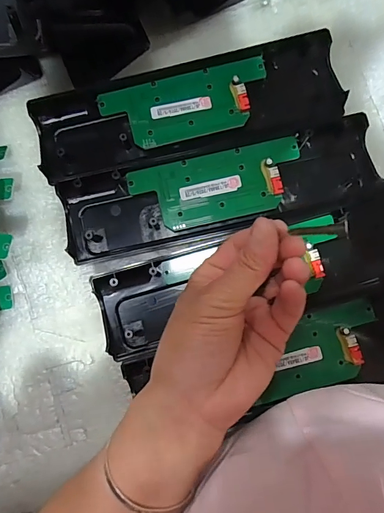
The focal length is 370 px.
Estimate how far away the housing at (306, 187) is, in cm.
29.7
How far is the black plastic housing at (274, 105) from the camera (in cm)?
30.3
